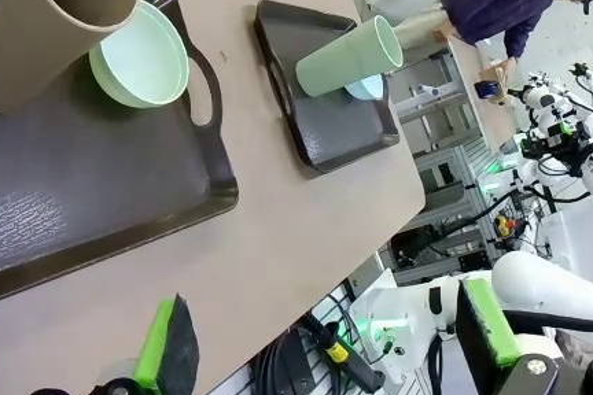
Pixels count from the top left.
Question: Looking at this picture, how long is the sage green cup at (x=365, y=51)?
Answer: 17.5 cm

Question: how wide would u say the sage green cup at (x=365, y=51) is
Answer: 7.2 cm

Question: Determine whether the sage green cup at (x=365, y=51) or the light blue bowl at (x=139, y=63) is closer to the camera.
Answer: The light blue bowl

Question: i need the depth for the dark tray at (x=54, y=187)
Answer: 36.4 cm

Question: what's the real distance the light blue bowl at (x=139, y=63) to the sage green cup at (x=365, y=51)
Answer: 35.6 cm

